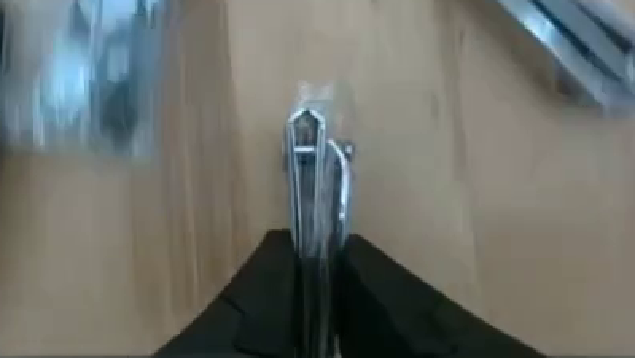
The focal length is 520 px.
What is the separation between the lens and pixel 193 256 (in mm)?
107

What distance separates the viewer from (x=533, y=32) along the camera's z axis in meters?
0.11

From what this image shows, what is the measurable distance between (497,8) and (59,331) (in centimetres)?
11.4

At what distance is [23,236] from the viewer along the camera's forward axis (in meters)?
0.10

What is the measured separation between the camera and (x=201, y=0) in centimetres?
10.4

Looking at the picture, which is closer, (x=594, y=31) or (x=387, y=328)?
(x=387, y=328)

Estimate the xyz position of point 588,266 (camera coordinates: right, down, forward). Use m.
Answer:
(0.055, 0.018, 0.113)

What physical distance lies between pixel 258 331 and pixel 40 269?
0.216 feet

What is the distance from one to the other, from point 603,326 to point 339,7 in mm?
86

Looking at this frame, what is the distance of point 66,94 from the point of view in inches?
3.89

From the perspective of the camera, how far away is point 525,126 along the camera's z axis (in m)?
0.11

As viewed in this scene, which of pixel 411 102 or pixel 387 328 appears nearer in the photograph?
pixel 387 328

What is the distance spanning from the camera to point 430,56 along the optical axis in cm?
10.8

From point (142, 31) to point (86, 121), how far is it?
0.02m

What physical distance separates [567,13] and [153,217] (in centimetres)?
9.1

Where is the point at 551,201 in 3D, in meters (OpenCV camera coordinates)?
(0.047, 0.004, 0.112)

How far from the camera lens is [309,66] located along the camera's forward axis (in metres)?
0.11

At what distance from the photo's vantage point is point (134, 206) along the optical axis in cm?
10.5

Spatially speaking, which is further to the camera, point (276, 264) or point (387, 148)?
point (387, 148)

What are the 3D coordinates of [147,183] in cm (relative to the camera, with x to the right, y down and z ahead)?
(-3.6, 0.1, 10.5)

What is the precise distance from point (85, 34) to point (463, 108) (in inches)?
3.07
